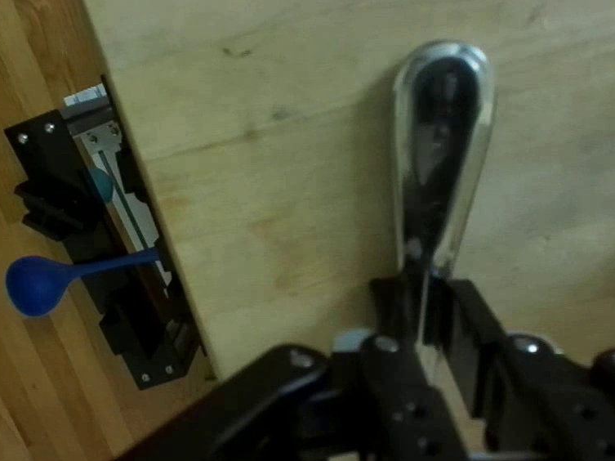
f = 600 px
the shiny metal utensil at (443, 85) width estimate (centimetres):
2
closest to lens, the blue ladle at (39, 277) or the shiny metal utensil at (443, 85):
shiny metal utensil
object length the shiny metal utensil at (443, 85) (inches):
2
